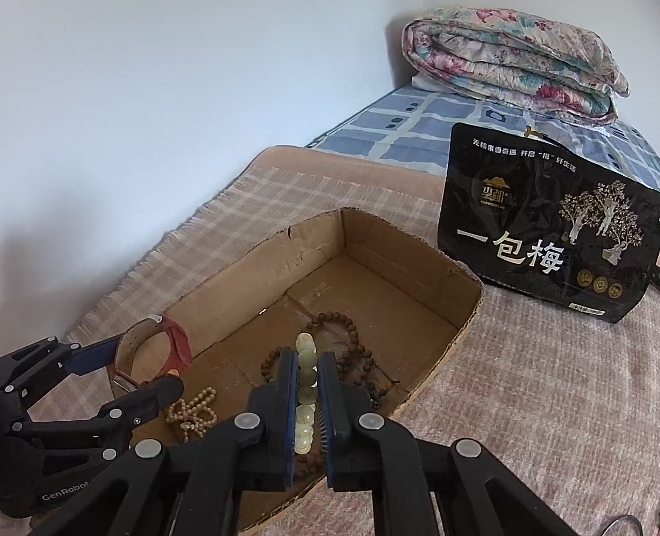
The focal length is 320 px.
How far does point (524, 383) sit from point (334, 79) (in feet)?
2.32

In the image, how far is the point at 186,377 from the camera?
24.9 cm

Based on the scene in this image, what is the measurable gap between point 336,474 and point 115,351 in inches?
7.64

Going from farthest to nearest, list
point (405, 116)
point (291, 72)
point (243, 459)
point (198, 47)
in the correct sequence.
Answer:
point (405, 116), point (291, 72), point (198, 47), point (243, 459)

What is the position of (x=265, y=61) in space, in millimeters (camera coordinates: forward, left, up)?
(466, 104, 364)

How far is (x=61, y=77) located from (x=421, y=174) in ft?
1.65

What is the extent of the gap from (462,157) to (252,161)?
386mm

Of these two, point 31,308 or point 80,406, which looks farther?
point 31,308

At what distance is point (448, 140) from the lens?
1.926 feet

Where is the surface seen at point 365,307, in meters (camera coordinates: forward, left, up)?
(0.290, -0.032, -0.036)

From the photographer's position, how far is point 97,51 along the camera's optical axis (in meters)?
0.23

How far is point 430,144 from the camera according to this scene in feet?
1.87

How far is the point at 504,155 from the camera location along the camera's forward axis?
23.0cm

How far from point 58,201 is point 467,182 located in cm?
43.4

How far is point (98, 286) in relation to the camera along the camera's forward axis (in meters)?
0.34

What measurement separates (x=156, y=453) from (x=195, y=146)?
0.45 m

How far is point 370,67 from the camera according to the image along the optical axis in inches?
30.56

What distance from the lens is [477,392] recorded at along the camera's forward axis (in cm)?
22.3

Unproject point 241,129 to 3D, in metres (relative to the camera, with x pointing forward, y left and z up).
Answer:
(0.483, 0.144, 0.233)

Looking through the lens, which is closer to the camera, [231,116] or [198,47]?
[198,47]

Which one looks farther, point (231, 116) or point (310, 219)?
point (231, 116)

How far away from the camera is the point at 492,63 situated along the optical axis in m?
0.73

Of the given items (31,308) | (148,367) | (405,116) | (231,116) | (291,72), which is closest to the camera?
(148,367)
